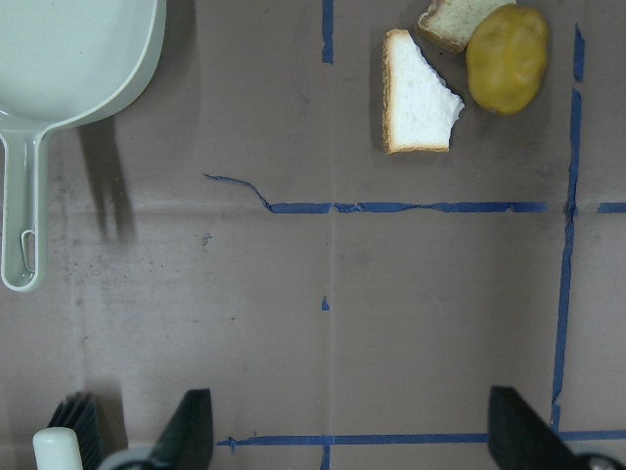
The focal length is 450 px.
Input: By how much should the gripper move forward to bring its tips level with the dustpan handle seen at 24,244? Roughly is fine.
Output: 21 cm
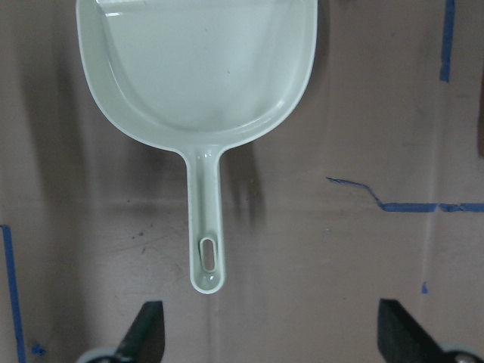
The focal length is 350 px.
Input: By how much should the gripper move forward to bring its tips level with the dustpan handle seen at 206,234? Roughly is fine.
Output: 16 cm
